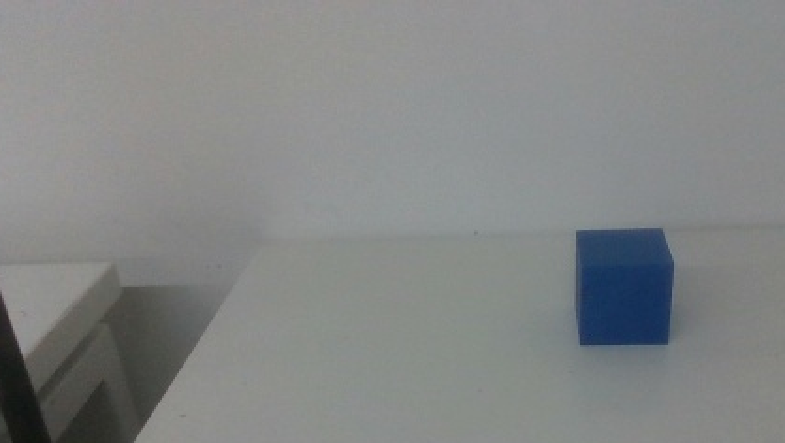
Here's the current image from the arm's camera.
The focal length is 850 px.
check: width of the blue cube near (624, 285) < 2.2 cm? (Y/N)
N.
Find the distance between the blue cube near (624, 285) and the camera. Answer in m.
0.455 m.
